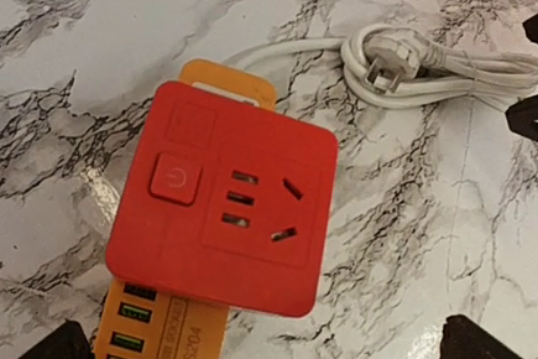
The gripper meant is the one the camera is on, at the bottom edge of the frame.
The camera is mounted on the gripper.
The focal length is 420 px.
The fingertips lie closer to one of the orange power strip at 158,344 and the red plug block at 222,222: the red plug block.
